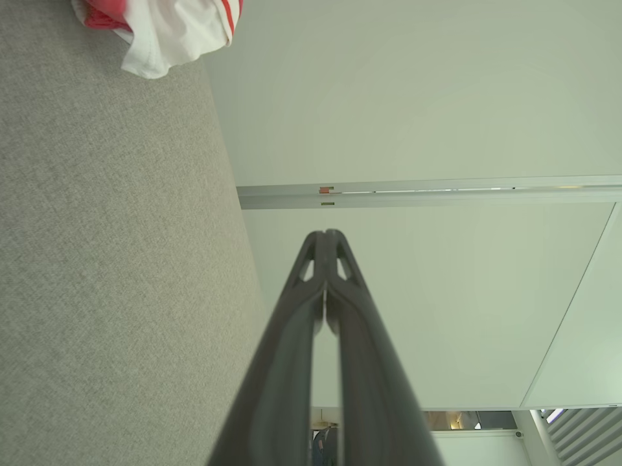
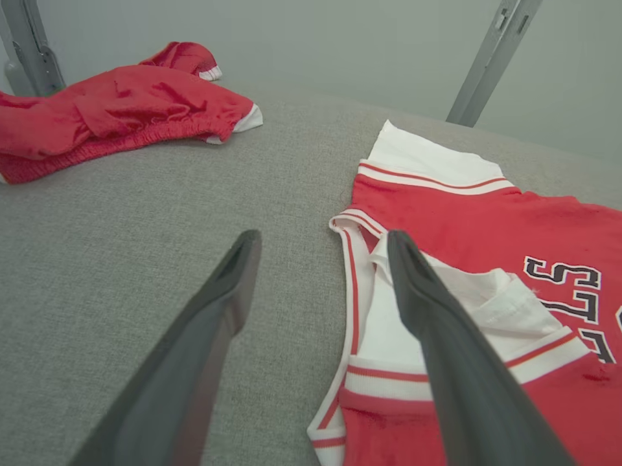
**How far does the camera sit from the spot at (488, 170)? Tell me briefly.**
Estimated at 0.325 m.

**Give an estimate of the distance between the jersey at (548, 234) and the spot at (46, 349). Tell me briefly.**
I'd say 0.377 m.

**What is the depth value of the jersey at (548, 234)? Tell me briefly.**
The depth is 0.278 m.

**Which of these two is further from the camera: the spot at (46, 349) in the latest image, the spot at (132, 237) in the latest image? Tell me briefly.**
Farther: the spot at (132, 237) in the latest image

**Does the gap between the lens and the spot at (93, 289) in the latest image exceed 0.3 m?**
No

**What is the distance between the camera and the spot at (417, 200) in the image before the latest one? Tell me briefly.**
That's 0.789 m.

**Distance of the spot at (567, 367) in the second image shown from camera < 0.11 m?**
No

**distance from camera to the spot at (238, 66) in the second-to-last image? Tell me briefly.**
Close to 0.646 m.

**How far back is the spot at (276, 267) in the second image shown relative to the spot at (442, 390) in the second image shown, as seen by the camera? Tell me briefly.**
The spot at (276, 267) in the second image shown is 0.150 m farther back.

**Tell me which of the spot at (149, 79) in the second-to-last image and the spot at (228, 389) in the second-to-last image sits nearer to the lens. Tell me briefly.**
Should be the spot at (149, 79) in the second-to-last image.

